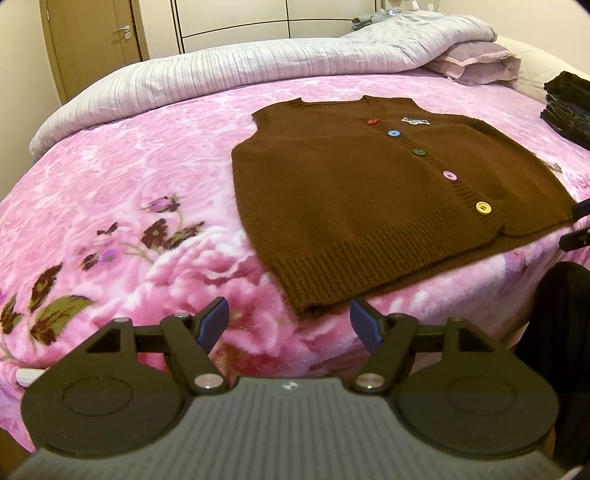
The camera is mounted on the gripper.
the pink flowered blanket at (110,229) further than 20 inches from cam
(yes/no)
no
distance the pink flowered blanket at (110,229) and the spot at (350,295)
Measure in inches.
10.4 inches
Depth estimate for the spot at (467,205), please. Measure in inches.
9.4 inches
I want the depth gap: how far behind the spot at (344,287) is the spot at (318,122) in inches?
10.0 inches
Where along the depth axis is the spot at (496,263), counting from the camera in inches?
8.1 inches
Now determine: the spot at (350,295) or the spot at (349,116), which is farther from the camera?
the spot at (349,116)
Tell me the distance between the camera and the spot at (499,279). Measure in inches.
8.0 inches
